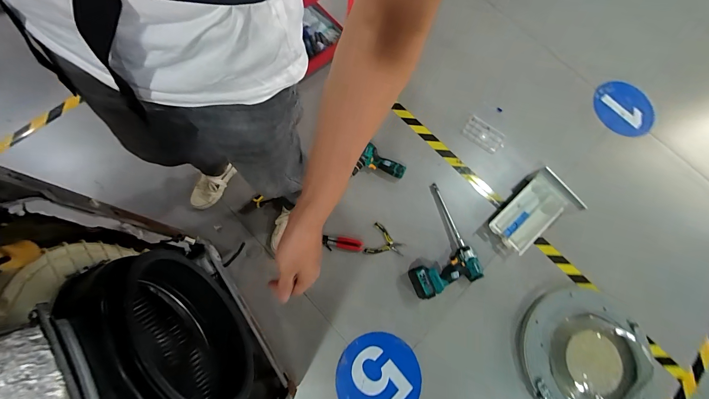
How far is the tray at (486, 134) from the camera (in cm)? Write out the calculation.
Edges: (465, 123), (502, 147)
Actual span: about 19.2 cm
Span in the image = sqrt((502 - 465)^2 + (147 - 123)^2) = 44 px
Focal length: about 300 px
Distance from the camera = focal length * actual span / span in the image = 300 * 19.2 / 44 = 130.9 cm
